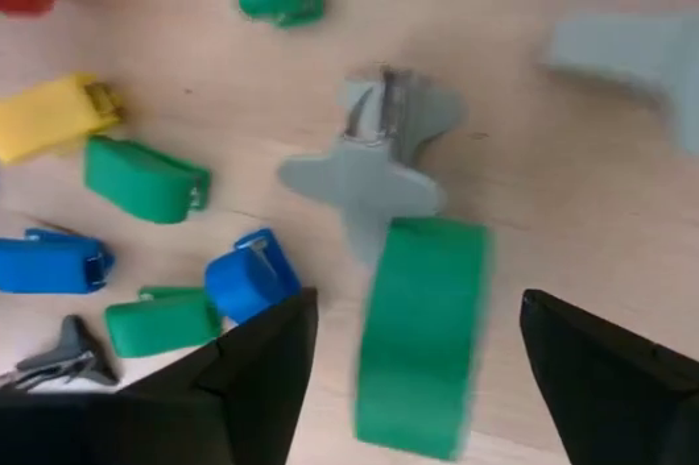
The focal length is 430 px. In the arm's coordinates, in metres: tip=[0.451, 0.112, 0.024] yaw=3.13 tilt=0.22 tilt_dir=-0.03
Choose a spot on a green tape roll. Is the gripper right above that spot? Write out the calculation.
Green tape roll: pixel (422, 329)
Going straight down, the gripper lands at: (426, 310)
Gap right in the image ≈ 0.001 m
Gap up in the image ≈ 0.005 m (measured parallel to the ground, though from here the point appears below the landing spot)
Image right, in the arm's axes = (cos(yaw), sin(yaw)) = (cos(3.13), sin(3.13)) = (-1.000, 0.012)
Image up, in the arm's axes = (-sin(yaw), cos(yaw)) = (-0.012, -1.000)
Move = gap right · image right + gap up · image up = 0.001 · (-1.000, 0.012) + 0.005 · (-0.012, -1.000) = (-0.001, -0.005) m
Target = tip + move = (0.451, 0.112) + (-0.001, -0.005) = (0.450, 0.107) m
Length of the move = √((-0.001)² + (-0.005)²) = 0.005 m
Lined up (within 0.02 m)? 0.005 < 0.02, so yes
